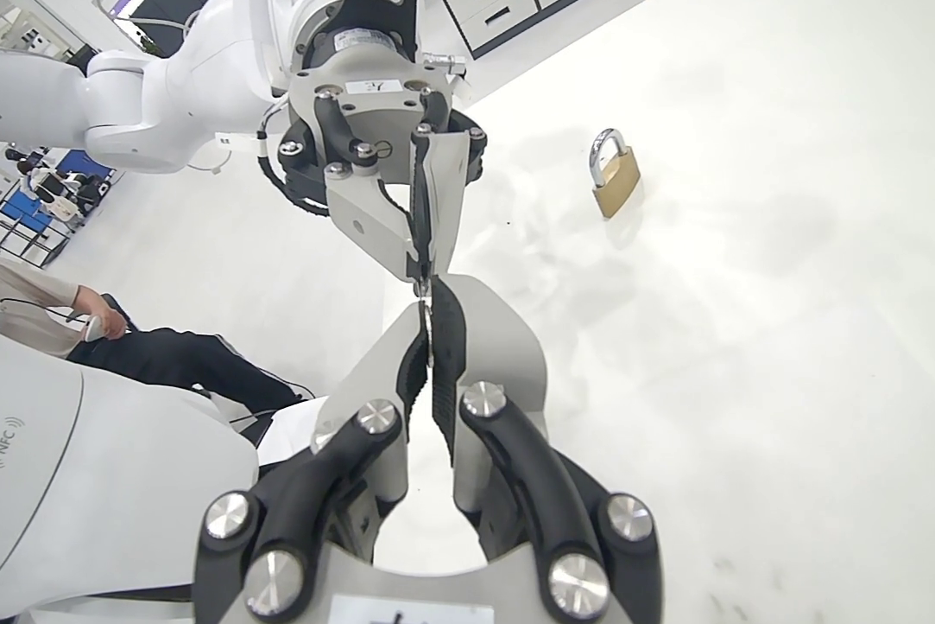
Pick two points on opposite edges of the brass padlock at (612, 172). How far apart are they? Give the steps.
Physical span ~ 3.5 cm
Edges: (591, 175), (638, 169)
Span in pixels = sqrt((638 - 591)**2 + (175 - 169)**2) = 47 px
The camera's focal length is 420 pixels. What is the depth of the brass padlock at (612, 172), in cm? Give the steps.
Depth = focal length * physical span / span in pixels = 420 * 3.5 / 47 = 31.3 cm
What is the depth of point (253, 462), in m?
0.474
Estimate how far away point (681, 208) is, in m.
0.298
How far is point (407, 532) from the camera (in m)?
0.296
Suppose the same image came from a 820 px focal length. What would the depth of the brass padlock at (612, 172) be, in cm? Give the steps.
Depth = focal length * physical span / span in pixels = 820 * 3.5 / 47 = 61.1 cm
